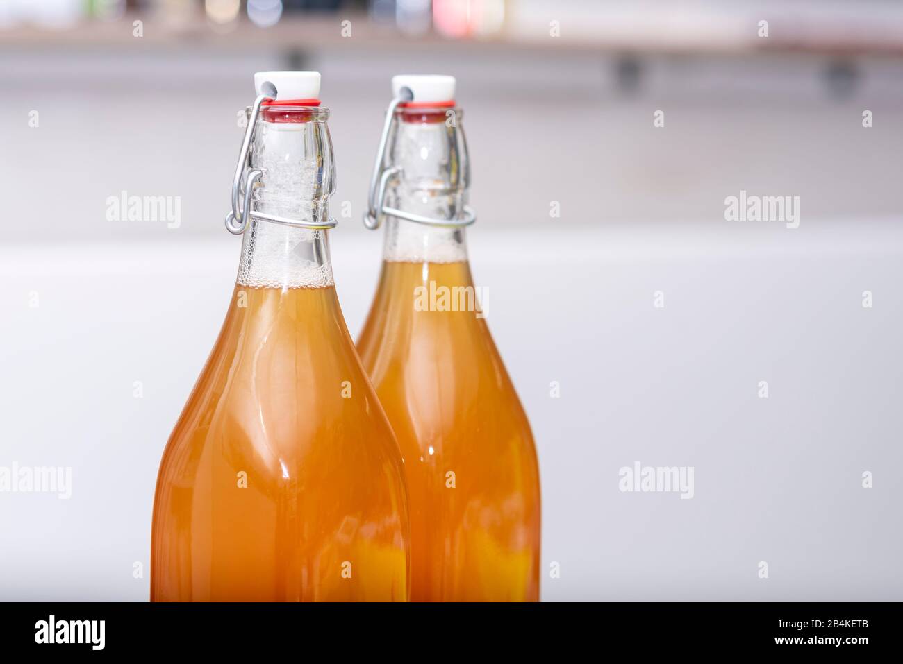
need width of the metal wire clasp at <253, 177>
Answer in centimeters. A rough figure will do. approx. 4 centimeters
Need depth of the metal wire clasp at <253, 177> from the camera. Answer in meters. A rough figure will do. approx. 0.51 meters
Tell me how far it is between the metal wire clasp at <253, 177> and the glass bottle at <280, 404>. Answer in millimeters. approx. 81 millimeters
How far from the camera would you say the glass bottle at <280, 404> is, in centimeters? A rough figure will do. approx. 52 centimeters
